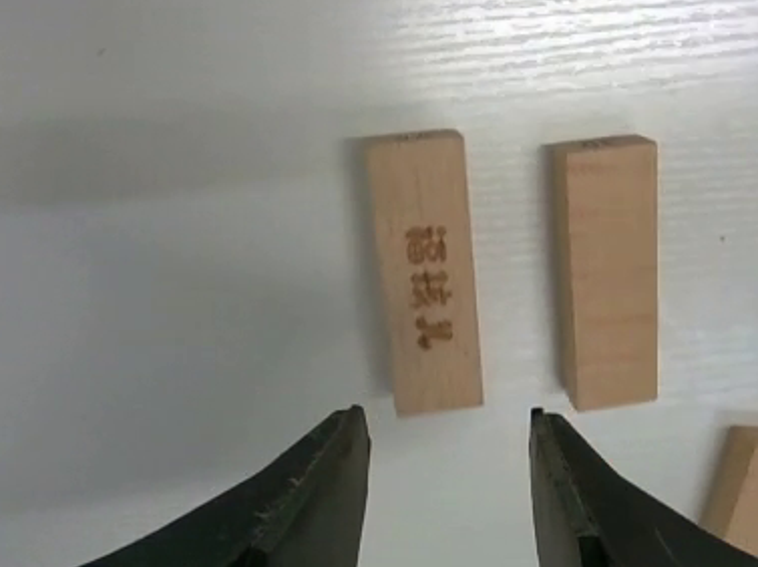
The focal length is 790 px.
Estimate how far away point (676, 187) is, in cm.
22.0
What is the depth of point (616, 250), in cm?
20.9
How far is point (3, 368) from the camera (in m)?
0.21
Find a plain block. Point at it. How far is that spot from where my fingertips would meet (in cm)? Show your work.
Where the fingertips would meet: pixel (444, 428), depth ≈ 14.9 cm
Plain block: pixel (606, 268), depth ≈ 21.1 cm
Forward = object depth - fingertip depth = 21.1 - 14.9 = 6.2 cm
Right of the fingertips ≈ 4.0 cm
Down from the fingertips ≈ -3.5 cm
Straight-line distance = √(forward² + right² + down²) = √(6.2² + 4.0² + (-3.5)²) = 8.2 cm
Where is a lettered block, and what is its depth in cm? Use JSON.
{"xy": [423, 272], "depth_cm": 20.3}
